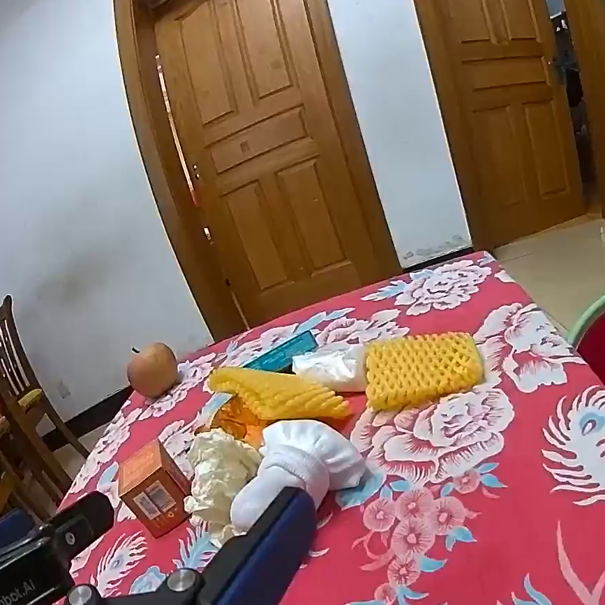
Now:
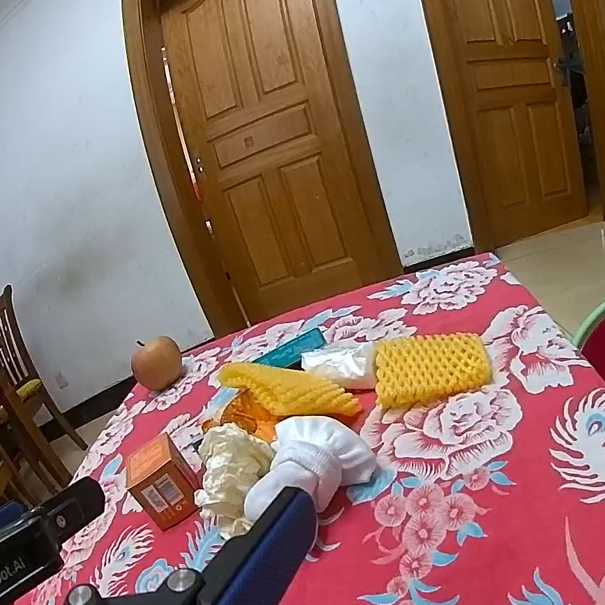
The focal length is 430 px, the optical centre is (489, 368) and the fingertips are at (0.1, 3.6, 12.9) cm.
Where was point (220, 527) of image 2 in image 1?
[210, 534]
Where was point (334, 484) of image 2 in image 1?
[321, 489]
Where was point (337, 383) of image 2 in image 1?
[327, 386]
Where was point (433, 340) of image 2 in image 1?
[424, 341]
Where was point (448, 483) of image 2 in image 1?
[438, 486]
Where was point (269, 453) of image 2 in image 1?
[256, 458]
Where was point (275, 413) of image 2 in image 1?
[262, 417]
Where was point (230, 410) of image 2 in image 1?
[220, 416]
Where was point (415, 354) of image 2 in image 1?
[405, 355]
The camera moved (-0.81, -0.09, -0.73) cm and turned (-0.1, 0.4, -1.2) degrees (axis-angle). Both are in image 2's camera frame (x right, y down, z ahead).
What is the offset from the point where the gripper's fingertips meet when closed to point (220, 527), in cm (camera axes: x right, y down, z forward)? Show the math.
In image 1: (210, 534)
Lens distortion: too large to triangulate
Estimated depth ≈ 21.3 cm
Right of the camera ≈ -16.6 cm
Down from the camera ≈ 9.8 cm
From the fingertips = (right, down, depth) − fingertips = (-16.6, 9.8, 21.3) − (0.1, 3.6, 12.9) = (-16.7, 6.2, 8.4) cm
Is that point where the fingertips would close? no
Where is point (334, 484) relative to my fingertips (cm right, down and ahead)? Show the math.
In image 1: (321, 489)
Lens distortion: too large to triangulate
Estimated depth ≈ 22.0 cm
Right of the camera ≈ -8.6 cm
Down from the camera ≈ 6.4 cm
From the fingertips = (right, down, depth) − fingertips = (-8.6, 6.4, 22.0) − (0.1, 3.6, 12.9) = (-8.7, 2.8, 9.1) cm
Is that point where the fingertips would close? no
